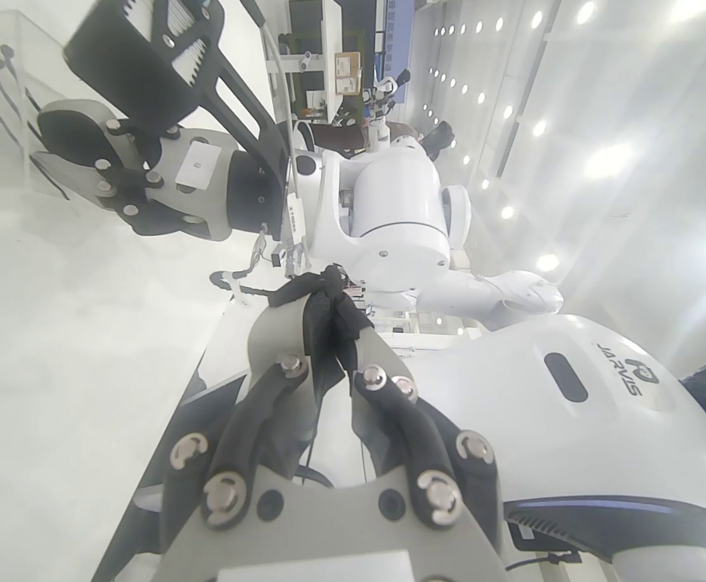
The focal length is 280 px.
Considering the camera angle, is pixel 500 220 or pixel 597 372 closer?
pixel 597 372

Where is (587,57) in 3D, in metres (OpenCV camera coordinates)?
(3.146, -3.130, 4.147)

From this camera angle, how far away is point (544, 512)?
331mm

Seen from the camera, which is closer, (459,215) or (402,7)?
(459,215)

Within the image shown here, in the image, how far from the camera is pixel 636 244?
3.815 metres

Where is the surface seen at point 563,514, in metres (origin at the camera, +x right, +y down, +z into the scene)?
(0.238, 0.255, 0.322)

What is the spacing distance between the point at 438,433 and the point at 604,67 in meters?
5.815

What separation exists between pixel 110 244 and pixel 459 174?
7219 millimetres

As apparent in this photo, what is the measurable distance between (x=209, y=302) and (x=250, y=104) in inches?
12.11

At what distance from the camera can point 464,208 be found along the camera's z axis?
22.1 centimetres

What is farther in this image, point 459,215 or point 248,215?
point 459,215

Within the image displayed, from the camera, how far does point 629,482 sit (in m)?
0.292

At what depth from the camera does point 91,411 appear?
0.217 m

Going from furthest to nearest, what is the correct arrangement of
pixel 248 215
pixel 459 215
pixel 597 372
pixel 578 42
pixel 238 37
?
pixel 578 42, pixel 238 37, pixel 597 372, pixel 459 215, pixel 248 215

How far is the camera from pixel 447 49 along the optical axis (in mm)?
6035

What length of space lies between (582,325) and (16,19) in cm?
62.7

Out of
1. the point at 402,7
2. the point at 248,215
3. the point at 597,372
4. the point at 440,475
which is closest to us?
the point at 440,475

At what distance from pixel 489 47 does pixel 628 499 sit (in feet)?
24.505

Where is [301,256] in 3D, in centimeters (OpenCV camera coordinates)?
(-4.0, -2.6, 21.8)

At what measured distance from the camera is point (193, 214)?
0.186 metres

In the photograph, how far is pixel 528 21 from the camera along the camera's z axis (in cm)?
495.6

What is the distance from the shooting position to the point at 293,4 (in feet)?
8.943

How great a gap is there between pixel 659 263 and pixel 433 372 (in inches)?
187.75
